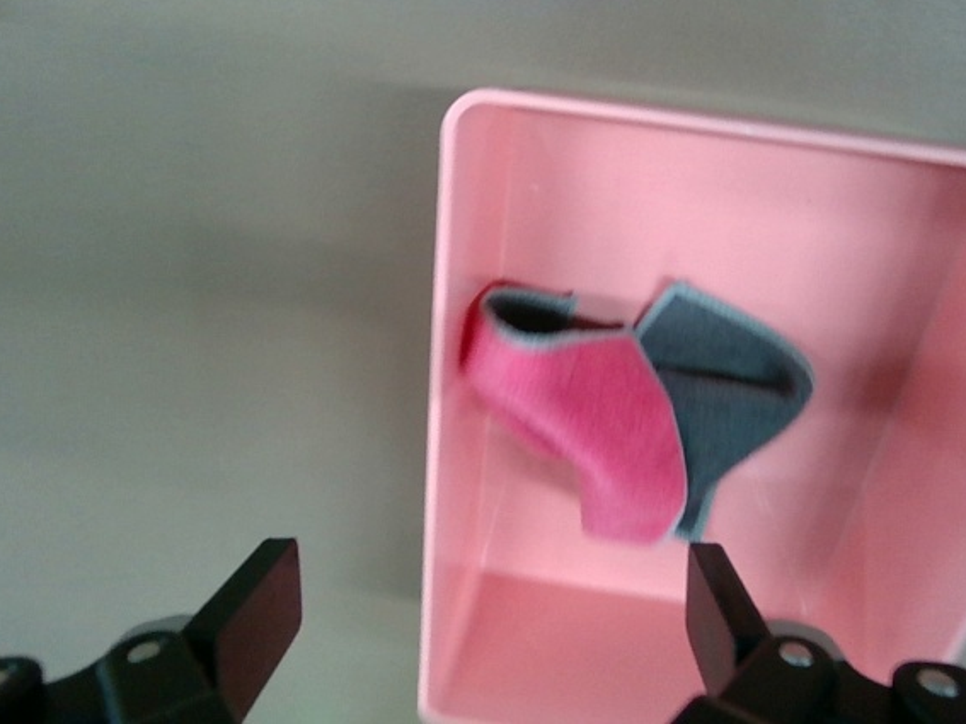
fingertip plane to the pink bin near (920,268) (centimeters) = 16.1
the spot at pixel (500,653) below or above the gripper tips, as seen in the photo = below
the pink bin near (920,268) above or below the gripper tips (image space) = above
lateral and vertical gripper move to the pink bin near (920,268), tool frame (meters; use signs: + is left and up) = (-0.195, 0.065)
